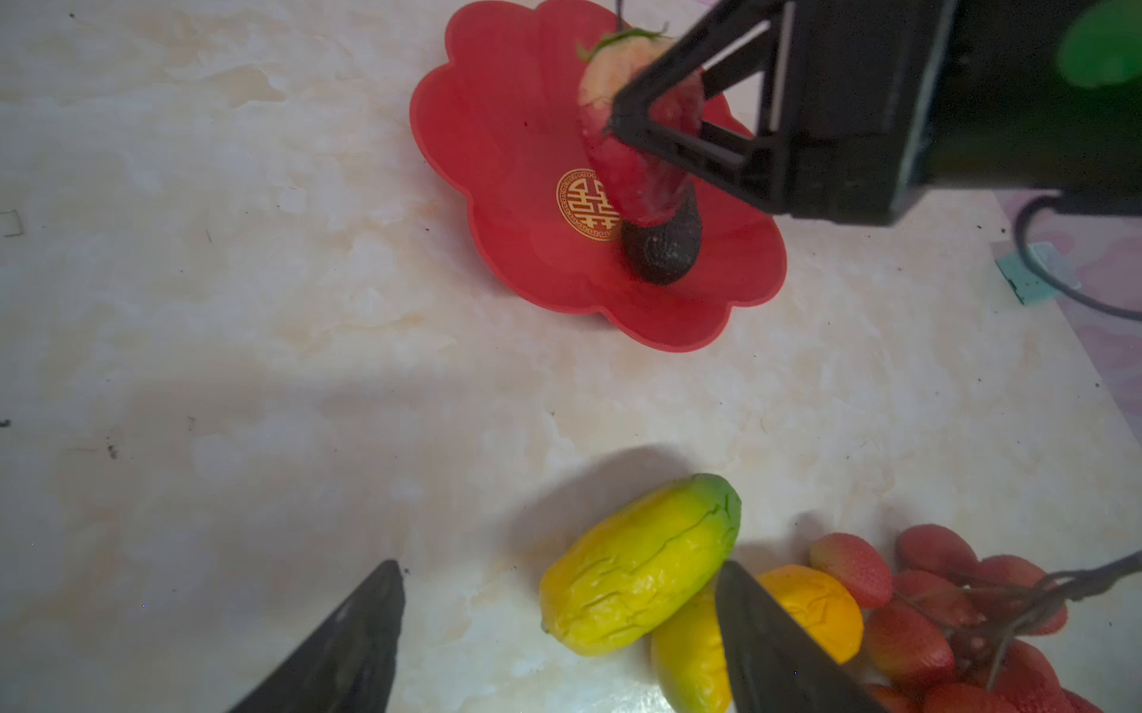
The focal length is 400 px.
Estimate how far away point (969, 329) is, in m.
0.409
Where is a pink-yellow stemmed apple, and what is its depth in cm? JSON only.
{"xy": [643, 173], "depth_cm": 17.5}
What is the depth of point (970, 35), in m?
0.088
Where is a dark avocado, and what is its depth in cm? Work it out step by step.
Location: (661, 253)
Edge pixels: (630, 261), (702, 225)
Size in the image = sqrt((702 - 630)**2 + (261 - 225)**2) = 80 px
True size ~ 4.9 cm
Depth = focal length * true size / size in the image = 400 * 4.9 / 80 = 24.5 cm
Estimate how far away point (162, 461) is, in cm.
16.9
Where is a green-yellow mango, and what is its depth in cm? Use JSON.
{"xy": [643, 568], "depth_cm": 17.0}
